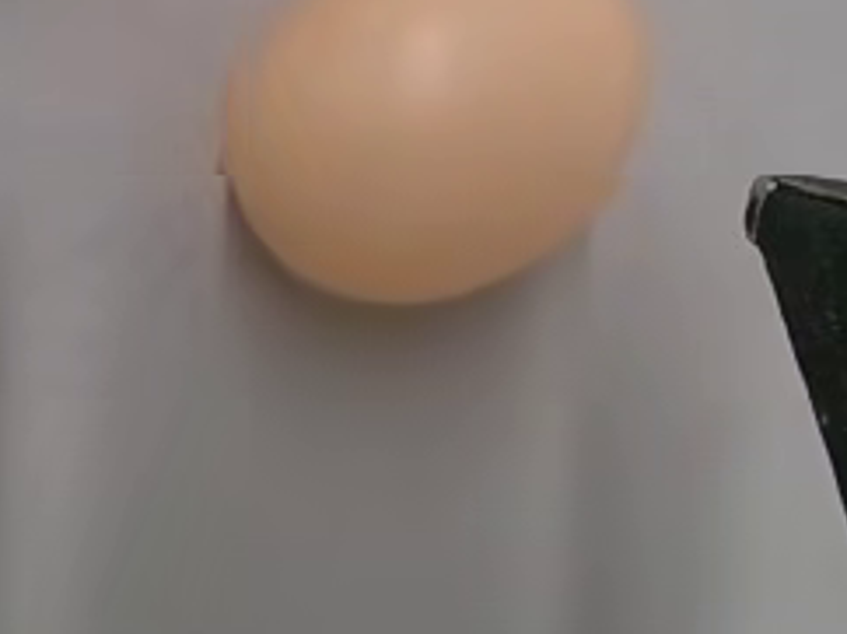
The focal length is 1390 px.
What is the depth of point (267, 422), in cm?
15.2
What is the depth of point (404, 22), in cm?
13.8
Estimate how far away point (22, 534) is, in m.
0.143
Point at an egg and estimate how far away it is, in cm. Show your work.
Pixel: (432, 117)
Opposite edges: (240, 209), (634, 12)
Apparent span = √((634 − 240)² + (209 − 12)²) = 441 px
Actual span ≈ 4.6 cm
Depth = focal length × actual span ÷ apparent span = 1390 × 4.6 ÷ 441 = 14.5 cm
